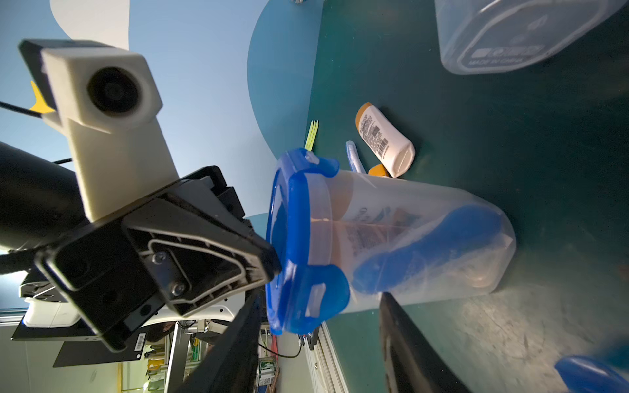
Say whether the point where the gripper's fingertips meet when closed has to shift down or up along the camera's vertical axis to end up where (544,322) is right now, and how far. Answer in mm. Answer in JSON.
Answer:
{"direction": "down", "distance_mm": 22}

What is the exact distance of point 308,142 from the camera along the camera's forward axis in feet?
2.071

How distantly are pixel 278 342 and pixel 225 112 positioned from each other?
2.440 feet

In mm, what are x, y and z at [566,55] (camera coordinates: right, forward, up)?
(143, 124, 67)

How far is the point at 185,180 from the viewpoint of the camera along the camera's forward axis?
0.148 metres

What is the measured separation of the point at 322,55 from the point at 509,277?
60.8 centimetres

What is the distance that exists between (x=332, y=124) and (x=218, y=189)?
1.130ft

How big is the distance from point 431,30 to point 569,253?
209mm

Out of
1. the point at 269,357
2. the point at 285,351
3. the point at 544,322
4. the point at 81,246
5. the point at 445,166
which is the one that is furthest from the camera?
the point at 269,357

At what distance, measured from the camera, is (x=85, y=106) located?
89mm

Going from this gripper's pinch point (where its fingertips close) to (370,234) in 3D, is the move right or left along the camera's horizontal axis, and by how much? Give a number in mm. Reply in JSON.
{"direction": "right", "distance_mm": 27}

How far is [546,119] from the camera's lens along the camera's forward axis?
0.130m

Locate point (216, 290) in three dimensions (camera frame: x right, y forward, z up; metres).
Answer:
(-0.052, 0.117, -0.053)

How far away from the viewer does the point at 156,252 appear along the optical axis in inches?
4.55

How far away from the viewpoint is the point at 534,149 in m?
0.135

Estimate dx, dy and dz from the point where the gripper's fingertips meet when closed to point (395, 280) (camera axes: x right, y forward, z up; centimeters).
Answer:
(4.2, 2.0, 0.4)

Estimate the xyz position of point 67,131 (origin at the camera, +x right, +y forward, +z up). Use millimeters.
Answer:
(-112, 99, 22)

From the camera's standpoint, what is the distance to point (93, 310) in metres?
0.106

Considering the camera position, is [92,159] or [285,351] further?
[285,351]

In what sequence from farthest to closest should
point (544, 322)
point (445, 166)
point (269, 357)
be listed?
point (269, 357) > point (445, 166) > point (544, 322)

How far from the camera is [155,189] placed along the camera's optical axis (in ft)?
0.454

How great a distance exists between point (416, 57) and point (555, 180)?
0.175 metres

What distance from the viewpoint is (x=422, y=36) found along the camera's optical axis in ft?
0.772

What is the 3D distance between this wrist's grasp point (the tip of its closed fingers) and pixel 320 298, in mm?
4

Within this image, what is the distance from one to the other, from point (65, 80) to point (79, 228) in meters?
0.065

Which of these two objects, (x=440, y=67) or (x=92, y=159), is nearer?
(x=92, y=159)
